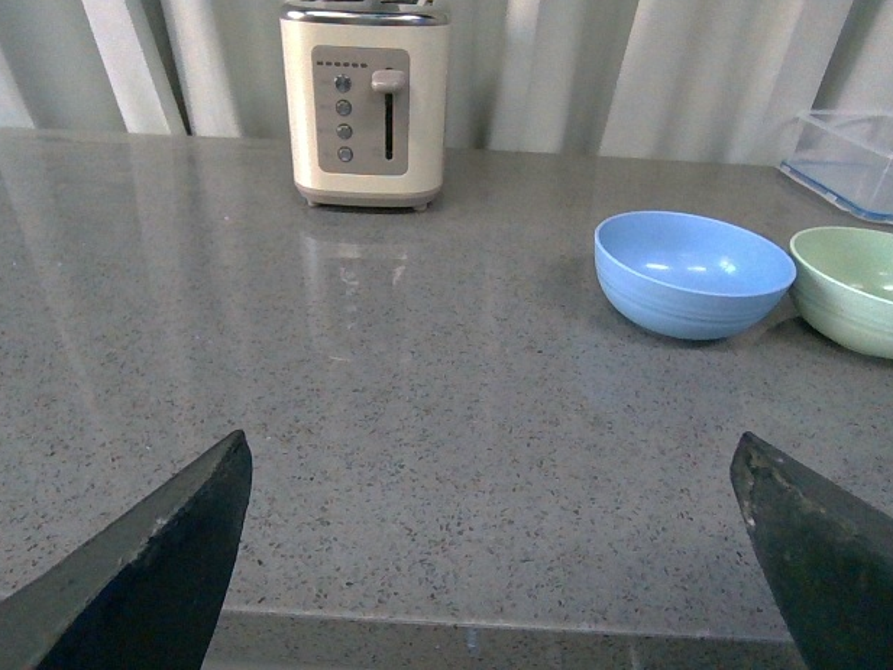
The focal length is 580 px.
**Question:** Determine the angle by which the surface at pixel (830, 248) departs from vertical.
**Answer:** 26 degrees

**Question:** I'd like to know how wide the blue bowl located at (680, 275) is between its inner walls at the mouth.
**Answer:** 13cm

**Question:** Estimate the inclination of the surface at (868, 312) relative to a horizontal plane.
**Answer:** 74 degrees

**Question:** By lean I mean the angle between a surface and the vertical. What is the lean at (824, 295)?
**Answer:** 17 degrees

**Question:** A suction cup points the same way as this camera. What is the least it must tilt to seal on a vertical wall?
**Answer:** 33 degrees

